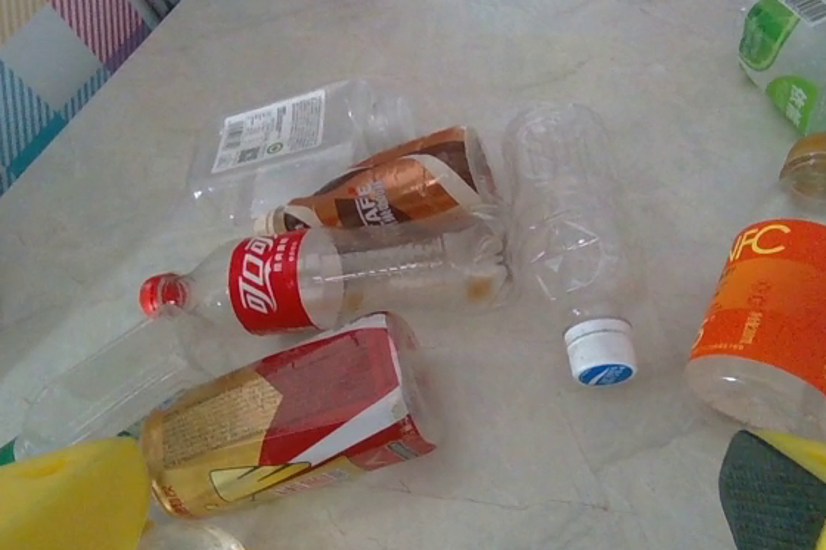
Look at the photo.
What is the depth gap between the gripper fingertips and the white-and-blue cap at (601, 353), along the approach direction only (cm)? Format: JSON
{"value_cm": 14.5}

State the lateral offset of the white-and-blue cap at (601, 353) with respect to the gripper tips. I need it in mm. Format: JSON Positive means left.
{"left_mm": -77}

